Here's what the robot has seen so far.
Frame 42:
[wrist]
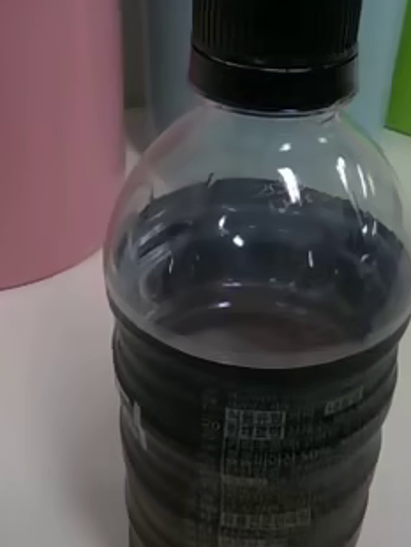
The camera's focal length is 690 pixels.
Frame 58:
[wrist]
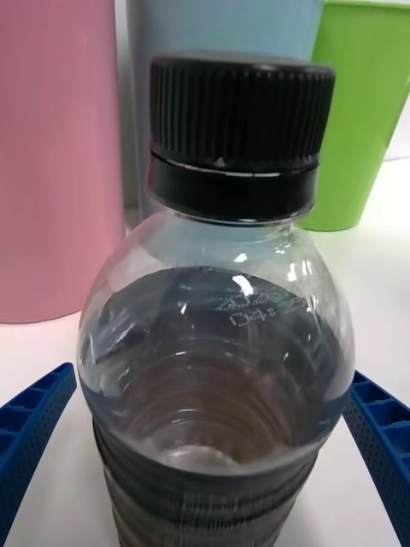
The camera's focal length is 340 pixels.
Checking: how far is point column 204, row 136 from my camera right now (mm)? 75mm
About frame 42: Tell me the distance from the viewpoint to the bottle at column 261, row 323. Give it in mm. 127mm
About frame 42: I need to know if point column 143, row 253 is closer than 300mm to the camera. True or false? True
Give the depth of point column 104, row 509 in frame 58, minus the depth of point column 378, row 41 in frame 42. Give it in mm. -202mm
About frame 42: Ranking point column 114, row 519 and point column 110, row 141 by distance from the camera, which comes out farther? Point column 110, row 141
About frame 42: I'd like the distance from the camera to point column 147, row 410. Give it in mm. 151mm
